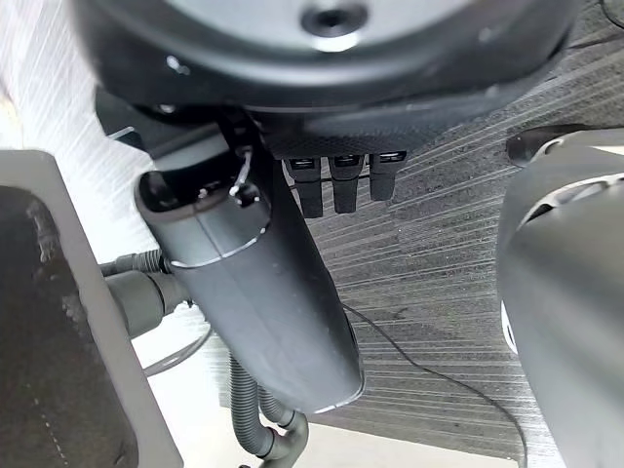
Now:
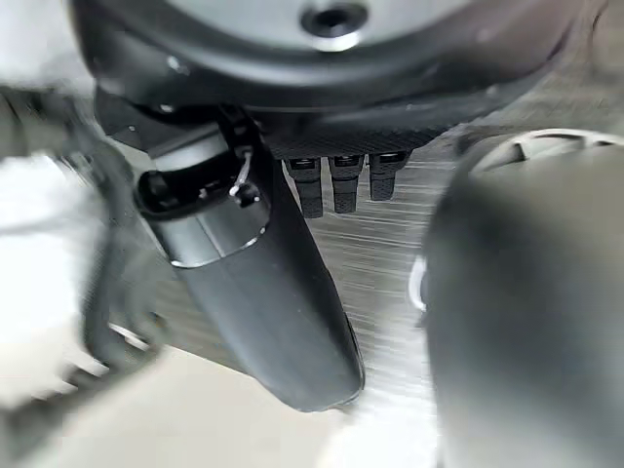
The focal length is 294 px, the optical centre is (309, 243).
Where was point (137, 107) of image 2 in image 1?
on the gripper
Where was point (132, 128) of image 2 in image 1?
on the gripper
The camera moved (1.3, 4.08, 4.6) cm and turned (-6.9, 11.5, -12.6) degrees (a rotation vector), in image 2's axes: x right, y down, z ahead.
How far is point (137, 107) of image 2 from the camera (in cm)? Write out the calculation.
In image 1: it moves with the camera, so can't triangulate
Depth ~ 5.3 cm
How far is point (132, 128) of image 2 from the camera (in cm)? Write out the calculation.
In image 1: it moves with the camera, so can't triangulate
Depth ~ 5.5 cm
